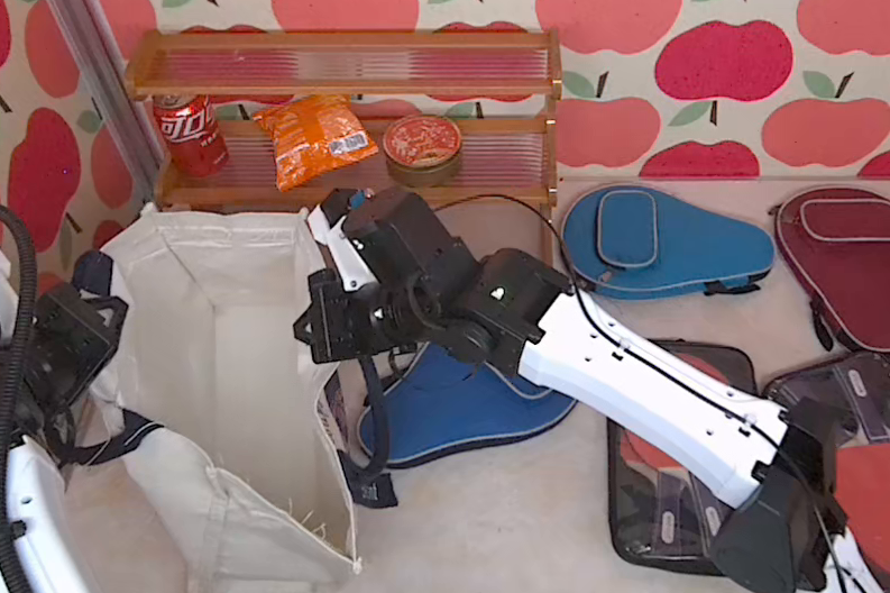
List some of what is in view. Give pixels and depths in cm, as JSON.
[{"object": "round gold red tin", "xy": [420, 152], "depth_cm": 100.3}, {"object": "orange snack bag", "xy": [313, 136], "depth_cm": 100.6}, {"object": "red soda can", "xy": [189, 127], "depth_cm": 95.7}]
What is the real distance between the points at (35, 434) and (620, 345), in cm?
38.0
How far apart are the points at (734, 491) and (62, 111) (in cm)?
90.7
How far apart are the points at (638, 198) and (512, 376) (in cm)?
61.9
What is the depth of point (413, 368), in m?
1.005
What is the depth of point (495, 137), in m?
1.216
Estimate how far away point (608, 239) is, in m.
1.108
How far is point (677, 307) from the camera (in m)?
1.092
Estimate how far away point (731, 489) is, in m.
0.539
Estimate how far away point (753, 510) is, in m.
0.513
